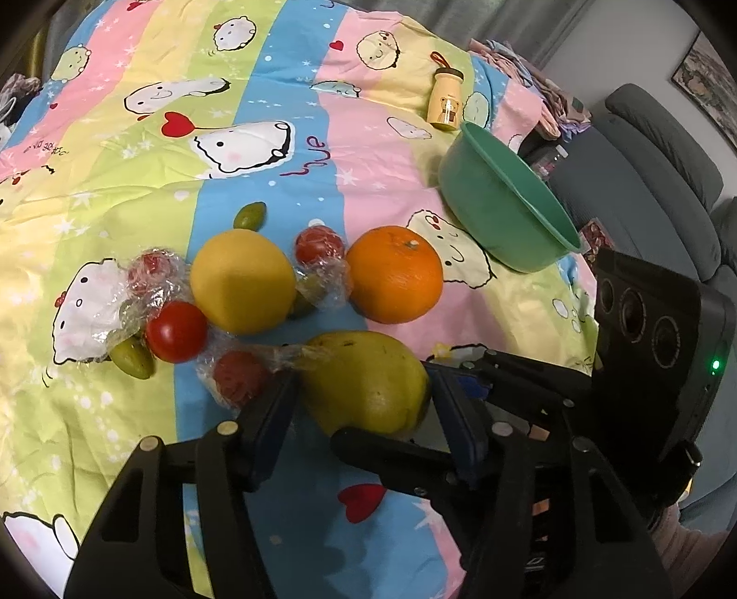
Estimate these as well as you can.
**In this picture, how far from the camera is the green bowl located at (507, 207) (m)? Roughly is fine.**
0.22 m

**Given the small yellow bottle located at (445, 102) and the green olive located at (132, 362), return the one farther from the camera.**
the small yellow bottle

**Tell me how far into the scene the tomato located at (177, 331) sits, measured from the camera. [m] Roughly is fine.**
0.11 m

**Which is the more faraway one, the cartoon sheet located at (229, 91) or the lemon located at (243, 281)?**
the cartoon sheet

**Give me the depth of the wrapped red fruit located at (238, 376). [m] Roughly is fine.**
0.12 m

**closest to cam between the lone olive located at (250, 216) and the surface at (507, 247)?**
the lone olive located at (250, 216)

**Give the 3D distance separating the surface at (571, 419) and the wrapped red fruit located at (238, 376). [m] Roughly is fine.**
0.16 m

